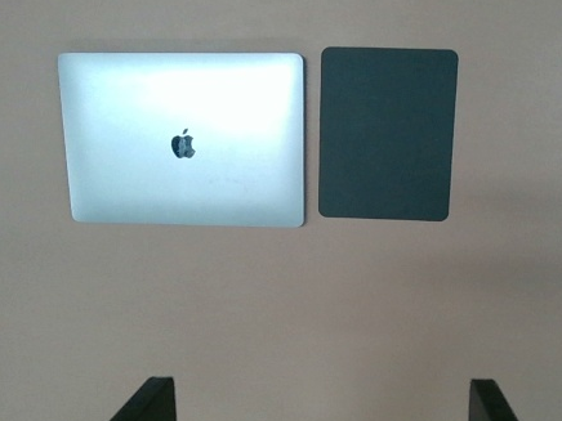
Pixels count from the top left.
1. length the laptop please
11.9 inches
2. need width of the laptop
8.2 inches
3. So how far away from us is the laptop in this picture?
24.2 inches
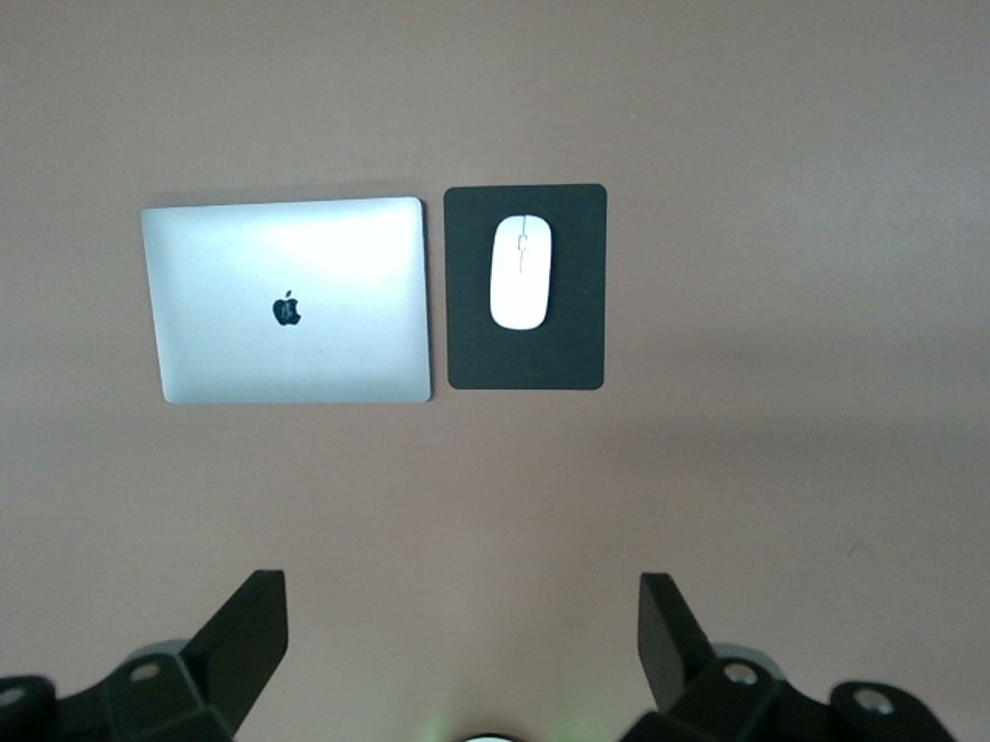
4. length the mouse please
4.5 inches
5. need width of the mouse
2.2 inches
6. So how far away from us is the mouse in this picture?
23.3 inches
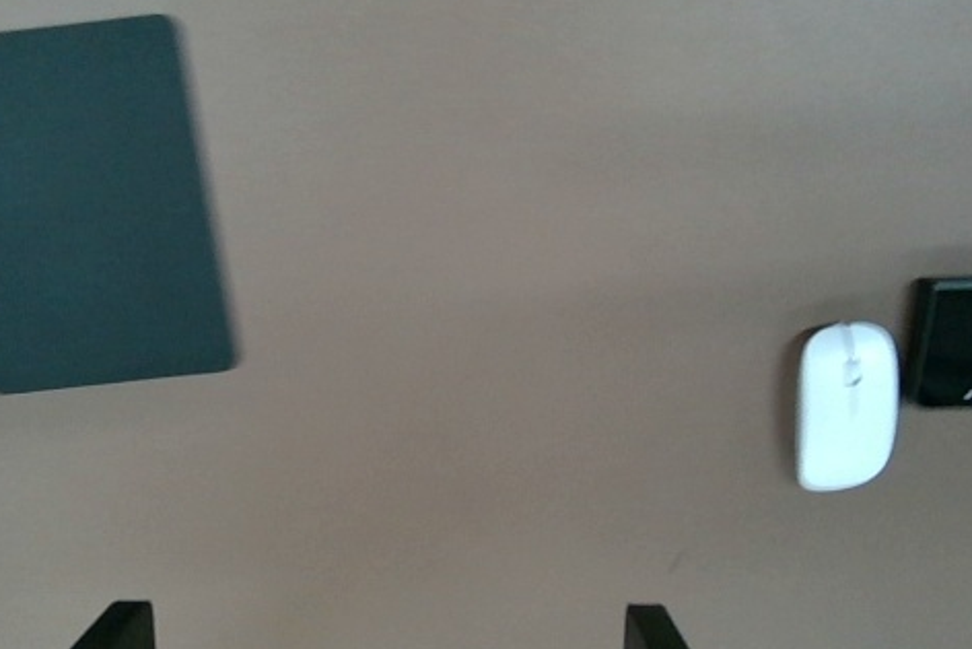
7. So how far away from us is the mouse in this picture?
19.1 inches
